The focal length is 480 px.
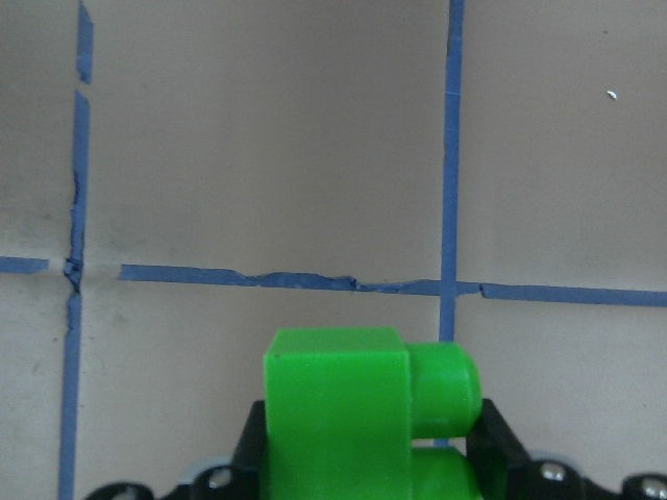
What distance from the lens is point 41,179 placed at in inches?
12.29

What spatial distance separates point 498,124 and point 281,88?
0.469 feet

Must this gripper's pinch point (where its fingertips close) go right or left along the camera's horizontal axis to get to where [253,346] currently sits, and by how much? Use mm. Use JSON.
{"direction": "left", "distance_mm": 65}

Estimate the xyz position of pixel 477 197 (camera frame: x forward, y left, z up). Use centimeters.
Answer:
(31.6, -9.2, 3.4)

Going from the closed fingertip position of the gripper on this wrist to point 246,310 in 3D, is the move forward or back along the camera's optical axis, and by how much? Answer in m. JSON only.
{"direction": "forward", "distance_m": 0.154}

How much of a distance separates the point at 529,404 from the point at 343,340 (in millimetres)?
221

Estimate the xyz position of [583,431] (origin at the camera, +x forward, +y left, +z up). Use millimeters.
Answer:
(318, -163, -120)

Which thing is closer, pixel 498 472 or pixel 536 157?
pixel 498 472

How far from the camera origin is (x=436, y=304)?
315 millimetres

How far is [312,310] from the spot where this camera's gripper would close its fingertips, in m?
0.158

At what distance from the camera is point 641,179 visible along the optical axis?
1.044 feet

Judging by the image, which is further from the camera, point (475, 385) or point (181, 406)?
point (181, 406)

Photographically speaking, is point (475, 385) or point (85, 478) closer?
point (475, 385)

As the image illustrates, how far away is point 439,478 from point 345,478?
28 millimetres

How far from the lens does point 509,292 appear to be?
0.316m

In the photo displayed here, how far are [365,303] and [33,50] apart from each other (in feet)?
0.887

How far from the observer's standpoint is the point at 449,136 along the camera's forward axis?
0.315 metres

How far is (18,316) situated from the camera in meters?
0.312

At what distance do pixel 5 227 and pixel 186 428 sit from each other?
0.175 m

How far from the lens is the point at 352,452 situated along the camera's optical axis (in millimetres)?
133

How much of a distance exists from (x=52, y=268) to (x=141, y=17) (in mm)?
172

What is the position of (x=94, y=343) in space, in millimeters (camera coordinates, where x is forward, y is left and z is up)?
(313, 156, -60)

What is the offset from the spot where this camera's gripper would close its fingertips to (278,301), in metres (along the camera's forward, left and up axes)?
(0.154, 0.049, 0.024)

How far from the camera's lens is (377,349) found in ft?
0.450

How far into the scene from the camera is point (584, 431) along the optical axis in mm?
318
